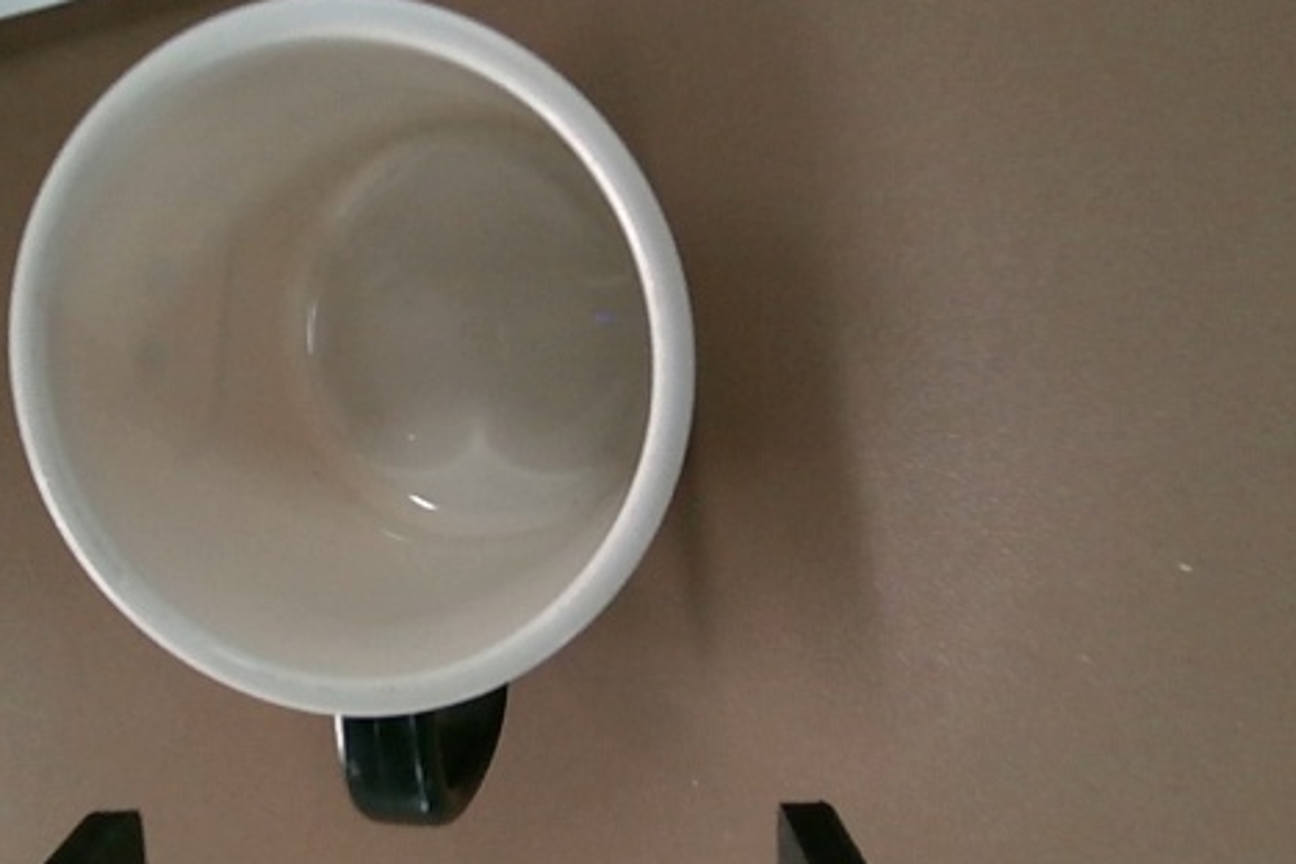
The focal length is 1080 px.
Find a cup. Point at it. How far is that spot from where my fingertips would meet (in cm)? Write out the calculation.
Where the fingertips would meet: at (464, 821), depth ≈ 16.4 cm
Cup: at (353, 342), depth ≈ 23.2 cm
Ahead = object depth − fingertip depth = 23.2 − 16.4 = 6.8 cm
Right of the fingertips ≈ -2.9 cm
Down from the fingertips ≈ -7.9 cm
Distance = √(ahead² + right² + down²) = √(6.8² + (-2.9)² + (-7.9)²) = 10.8 cm
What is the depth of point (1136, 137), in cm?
19.9
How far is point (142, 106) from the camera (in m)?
0.144
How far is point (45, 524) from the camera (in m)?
0.251
